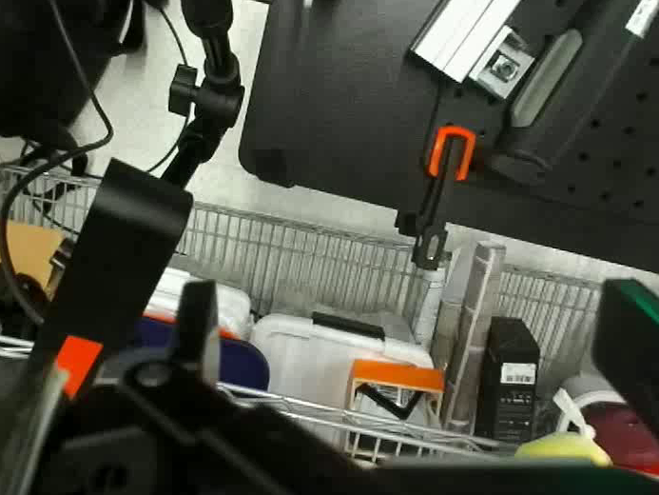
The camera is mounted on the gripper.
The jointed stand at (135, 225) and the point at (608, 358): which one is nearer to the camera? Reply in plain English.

Weighing the jointed stand at (135, 225) against the point at (608, 358) for camera distance, the nearer is the point at (608, 358).

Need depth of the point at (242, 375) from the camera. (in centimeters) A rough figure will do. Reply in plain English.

The distance from the camera to the point at (242, 375) is 108 centimeters.

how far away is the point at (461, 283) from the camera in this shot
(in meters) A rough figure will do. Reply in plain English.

Looking through the camera, the point at (461, 283) is about 1.26 meters away.

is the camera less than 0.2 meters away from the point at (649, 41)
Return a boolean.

False

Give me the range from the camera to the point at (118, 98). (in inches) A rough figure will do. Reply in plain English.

Measured from the camera, the point at (118, 98) is 52 inches away.

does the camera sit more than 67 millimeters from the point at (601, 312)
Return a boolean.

True

